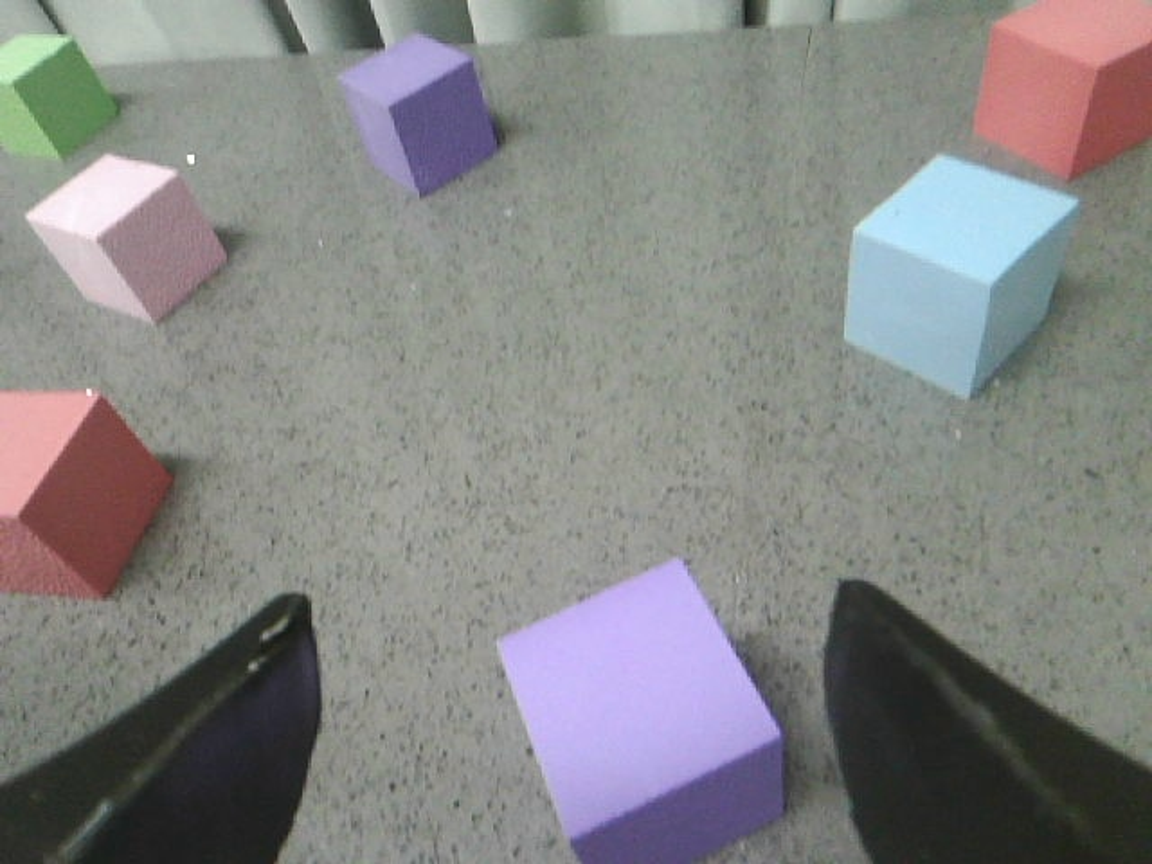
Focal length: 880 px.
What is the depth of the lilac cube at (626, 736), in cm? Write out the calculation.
Physical size ≈ 6.0 cm
Edges: (543, 776), (750, 679)
Apparent size = √((750 - 543)² + (776 - 679)²) = 229 px
Distance from the camera = focal length · physical size / apparent size = 880 · 6.0 / 229 = 23.1 cm
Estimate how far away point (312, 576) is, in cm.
36.1
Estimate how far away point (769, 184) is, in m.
0.481
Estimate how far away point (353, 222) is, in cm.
52.7
